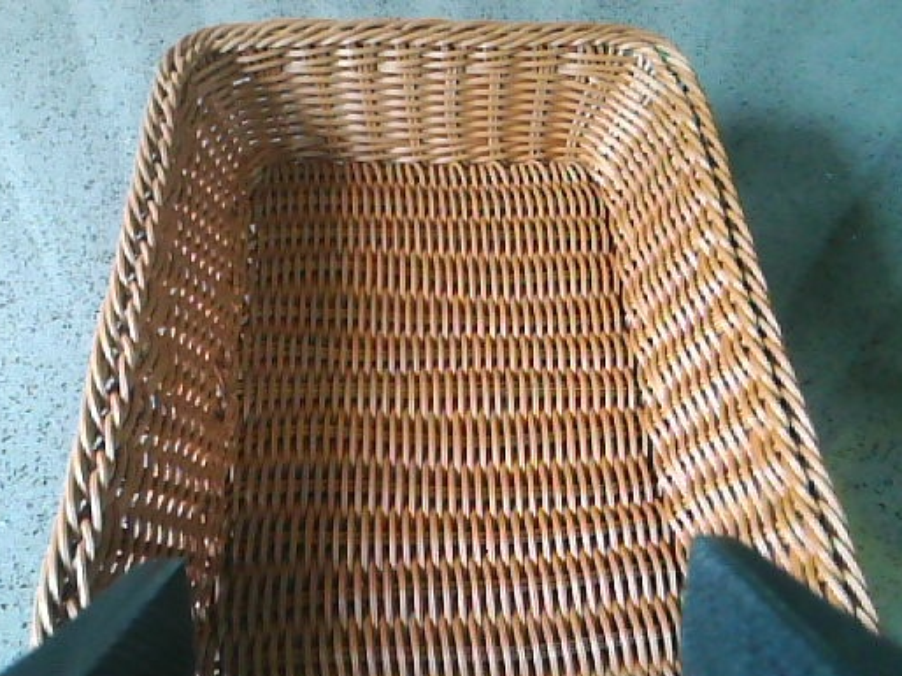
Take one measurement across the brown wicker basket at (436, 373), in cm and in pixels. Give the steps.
Physical size ≈ 23.9 cm
Edges: (81, 431), (809, 431)
Size in pixels = 809 - 81 = 728 px
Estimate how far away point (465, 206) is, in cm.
41.6
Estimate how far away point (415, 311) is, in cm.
38.1
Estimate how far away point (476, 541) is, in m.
0.321
